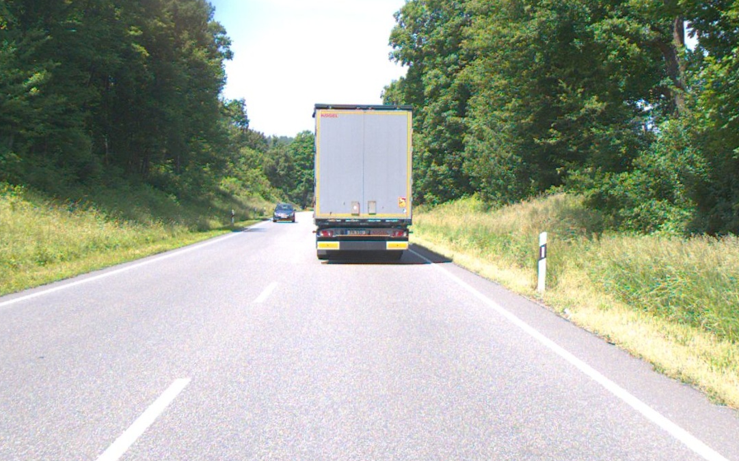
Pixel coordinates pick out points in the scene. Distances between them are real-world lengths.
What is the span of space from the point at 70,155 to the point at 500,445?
54946 mm

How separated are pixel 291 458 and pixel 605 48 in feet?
74.4

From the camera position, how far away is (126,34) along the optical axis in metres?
68.7

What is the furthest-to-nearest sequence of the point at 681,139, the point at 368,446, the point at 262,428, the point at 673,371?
the point at 681,139 > the point at 673,371 > the point at 262,428 > the point at 368,446

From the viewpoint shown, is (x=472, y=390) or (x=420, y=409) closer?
(x=420, y=409)

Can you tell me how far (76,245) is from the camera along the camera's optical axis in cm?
3248

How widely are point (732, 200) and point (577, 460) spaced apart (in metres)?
16.0

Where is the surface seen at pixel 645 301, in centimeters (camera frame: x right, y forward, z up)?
(436, 1743, -107)

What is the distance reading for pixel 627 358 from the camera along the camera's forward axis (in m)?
11.2

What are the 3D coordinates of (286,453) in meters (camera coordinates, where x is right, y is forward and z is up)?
(-0.52, 6.93, -1.33)

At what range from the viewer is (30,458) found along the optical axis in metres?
6.71

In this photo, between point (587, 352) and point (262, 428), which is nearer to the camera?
point (262, 428)

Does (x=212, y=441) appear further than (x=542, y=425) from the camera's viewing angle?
No

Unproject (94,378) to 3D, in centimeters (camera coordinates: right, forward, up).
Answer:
(-243, 983, -124)

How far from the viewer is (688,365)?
10.5 metres

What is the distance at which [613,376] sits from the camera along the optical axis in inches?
396

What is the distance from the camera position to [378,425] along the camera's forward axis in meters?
7.77

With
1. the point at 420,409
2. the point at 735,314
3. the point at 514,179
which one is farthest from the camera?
the point at 514,179

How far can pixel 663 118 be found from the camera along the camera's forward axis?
30.2 meters

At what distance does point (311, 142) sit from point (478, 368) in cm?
1763

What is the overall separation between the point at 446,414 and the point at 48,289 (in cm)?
1335

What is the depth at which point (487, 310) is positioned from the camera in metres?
16.3

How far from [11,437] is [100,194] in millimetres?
56153
